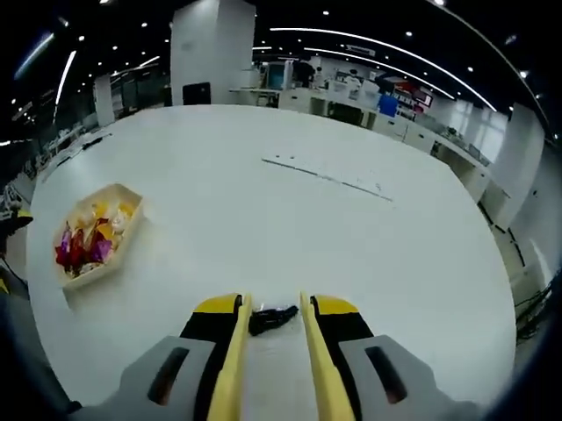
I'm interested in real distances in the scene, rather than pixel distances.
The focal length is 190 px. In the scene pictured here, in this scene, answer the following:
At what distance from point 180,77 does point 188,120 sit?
8.278 feet

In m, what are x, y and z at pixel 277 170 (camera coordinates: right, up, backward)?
(-0.001, 0.089, -0.364)

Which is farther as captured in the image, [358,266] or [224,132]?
[224,132]

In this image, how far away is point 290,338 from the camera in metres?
0.143

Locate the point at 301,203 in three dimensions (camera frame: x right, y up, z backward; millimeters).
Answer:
(38, 19, -291)

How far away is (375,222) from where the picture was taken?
0.882ft

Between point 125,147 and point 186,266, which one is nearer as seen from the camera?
point 186,266

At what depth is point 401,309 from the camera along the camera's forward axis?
0.160m

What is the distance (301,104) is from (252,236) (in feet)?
7.144

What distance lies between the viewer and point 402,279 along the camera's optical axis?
190 millimetres

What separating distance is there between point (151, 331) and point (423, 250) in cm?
38.0

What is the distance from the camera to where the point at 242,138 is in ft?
1.628

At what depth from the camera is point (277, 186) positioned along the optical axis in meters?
0.321

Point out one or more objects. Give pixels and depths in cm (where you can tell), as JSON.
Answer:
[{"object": "pillar", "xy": [209, 53]}, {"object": "tray", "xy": [118, 253]}, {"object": "big white oval table", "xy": [351, 246], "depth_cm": 23.0}]

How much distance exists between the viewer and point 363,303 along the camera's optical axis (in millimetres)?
169

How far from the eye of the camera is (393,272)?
19.9cm

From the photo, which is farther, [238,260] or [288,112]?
[288,112]

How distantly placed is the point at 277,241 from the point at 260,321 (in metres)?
0.105
